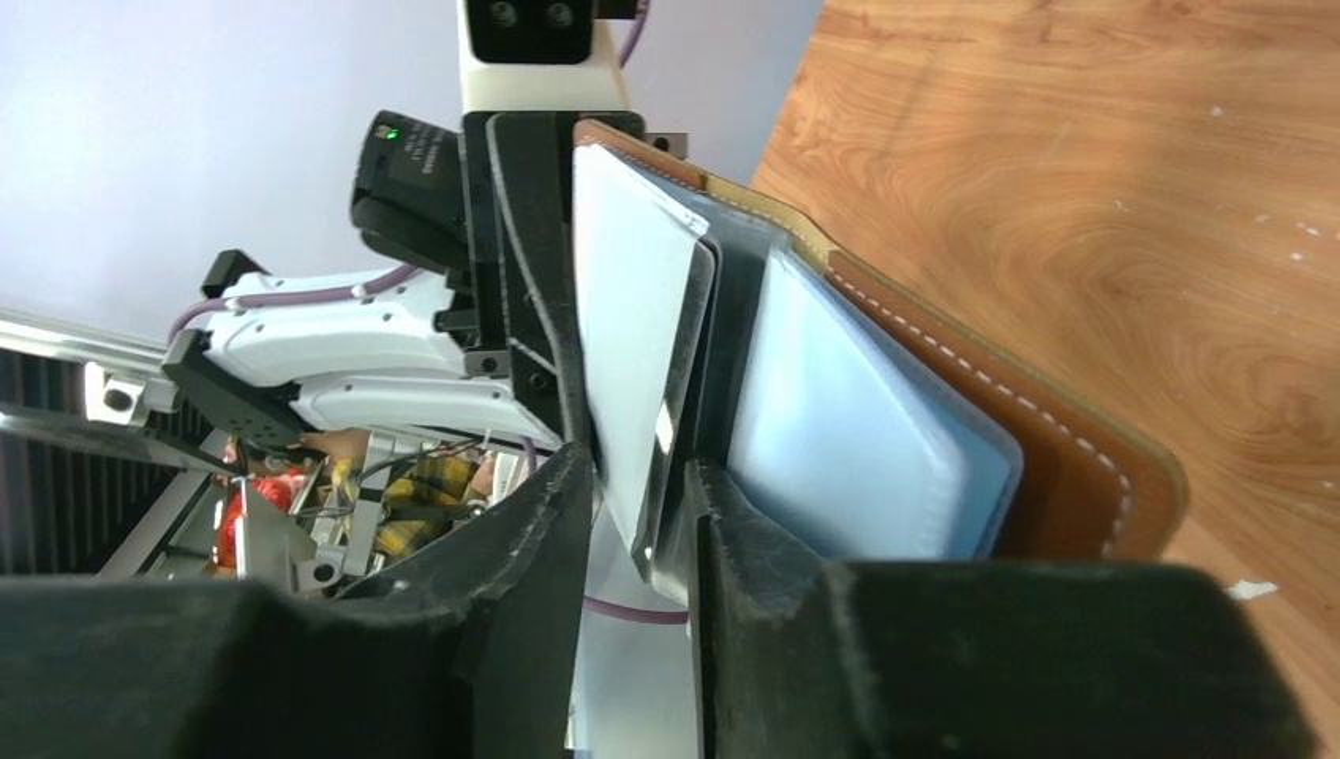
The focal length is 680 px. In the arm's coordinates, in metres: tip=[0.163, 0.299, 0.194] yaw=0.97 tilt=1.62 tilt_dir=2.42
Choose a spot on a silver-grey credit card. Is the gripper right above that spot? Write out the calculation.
Silver-grey credit card: pixel (631, 332)
Going straight down, the gripper lands at: (1212, 609)
Offset right in the picture: about 0.014 m (measured parallel to the ground, though from here the point appears left of the landing spot)
Offset up in the picture: about 0.023 m
Picture right, in the arm's axes = (cos(yaw), sin(yaw)) = (cos(0.97), sin(0.97)) = (0.565, 0.825)
Picture up, in the arm's axes = (-sin(yaw), cos(yaw)) = (-0.825, 0.565)
Move = offset right * picture right + offset up * picture up = 0.014 * (0.565, 0.825) + 0.023 * (-0.825, 0.565) = (-0.011, 0.025) m
Goal = tip + move = (0.163, 0.299) + (-0.011, 0.025) = (0.152, 0.324) m
Length of the move = sqrt((-0.011)^2 + 0.025^2) = 0.027 m
Lined up (within 0.02 m)? 0.027 >= 0.02, so no
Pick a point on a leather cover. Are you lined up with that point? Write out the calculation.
Leather cover: pixel (1091, 459)
Going straight down, the gripper lands at: (1212, 609)
Offset right in the picture: about 0.072 m (measured parallel to the ground, though from here the point appears left of the landing spot)
Offset up in the picture: about -0.048 m (measured parallel to the ground, though from here the point appears above the landing spot)
Picture right, in the arm's axes = (cos(yaw), sin(yaw)) = (cos(0.97), sin(0.97)) = (0.565, 0.825)
Picture up, in the arm's axes = (-sin(yaw), cos(yaw)) = (-0.825, 0.565)
Move = offset right * picture right + offset up * picture up = 0.072 * (0.565, 0.825) + (-0.048) * (-0.825, 0.565) = (0.080, 0.032) m
Goal = tip + move = (0.163, 0.299) + (0.080, 0.032) = (0.243, 0.331) m
Length of the move = sqrt(0.080^2 + 0.032^2) = 0.086 m
Lined up (within 0.02 m)? 0.086 >= 0.02, so no
